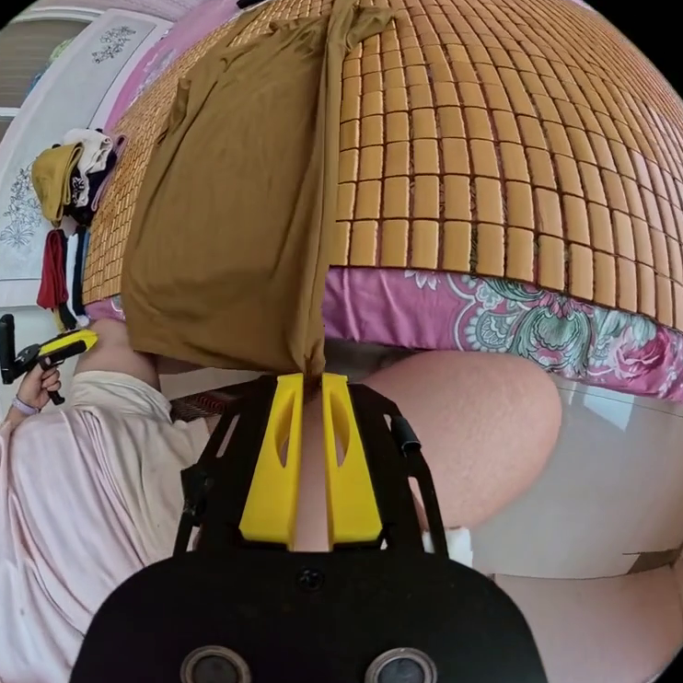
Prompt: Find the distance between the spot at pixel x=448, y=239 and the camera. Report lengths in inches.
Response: The spot at pixel x=448, y=239 is at a depth of 6.7 in.

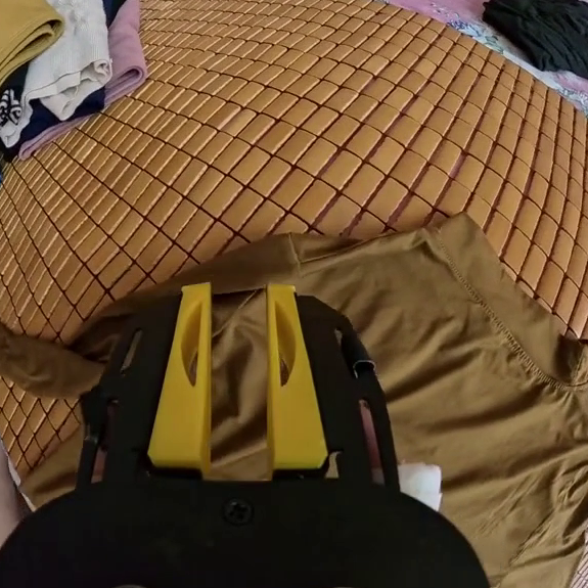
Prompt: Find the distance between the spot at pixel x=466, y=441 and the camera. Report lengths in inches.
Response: The spot at pixel x=466, y=441 is at a depth of 7.4 in.

